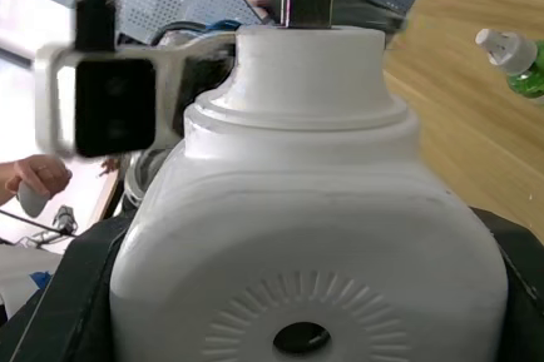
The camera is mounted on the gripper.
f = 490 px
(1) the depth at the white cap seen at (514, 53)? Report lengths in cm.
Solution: It's about 37.3 cm away.
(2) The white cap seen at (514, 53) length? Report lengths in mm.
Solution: close to 47 mm
